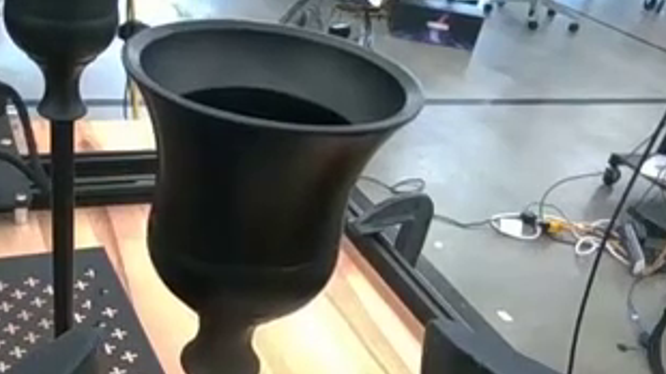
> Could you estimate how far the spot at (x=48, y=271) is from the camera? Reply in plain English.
0.34 meters.
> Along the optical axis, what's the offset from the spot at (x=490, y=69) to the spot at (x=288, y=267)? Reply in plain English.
Looks like -4.14 meters.
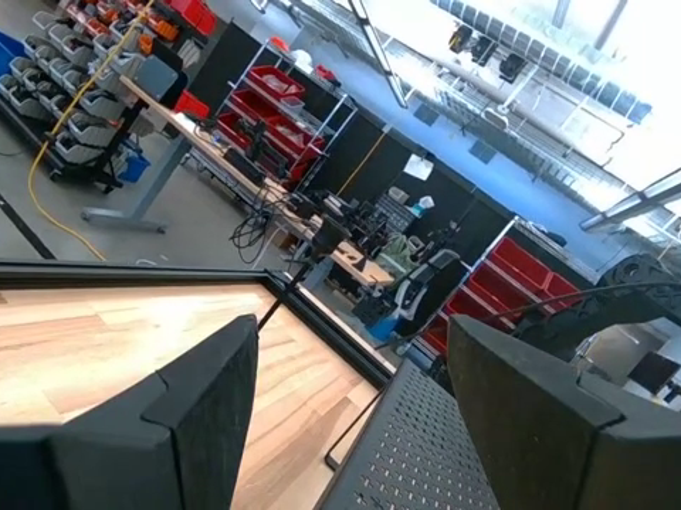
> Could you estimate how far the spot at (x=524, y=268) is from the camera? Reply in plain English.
4.19 meters.
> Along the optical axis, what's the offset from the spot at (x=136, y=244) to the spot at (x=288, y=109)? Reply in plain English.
Looks like 2.03 meters.
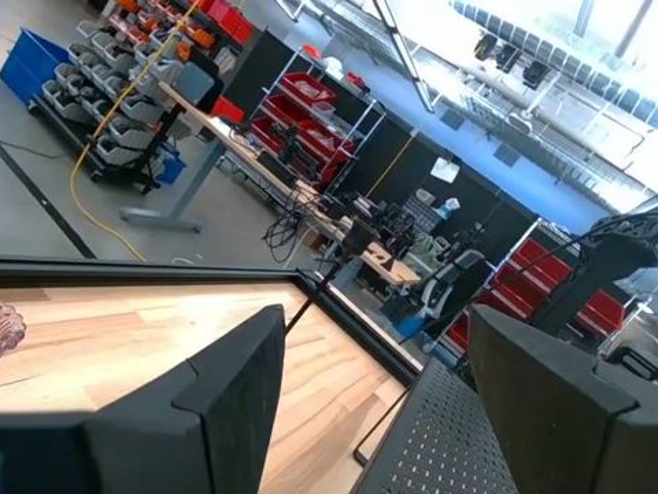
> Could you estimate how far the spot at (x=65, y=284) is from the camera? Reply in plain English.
0.40 meters.
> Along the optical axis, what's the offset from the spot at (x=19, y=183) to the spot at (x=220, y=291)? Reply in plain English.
Looks like -1.67 meters.
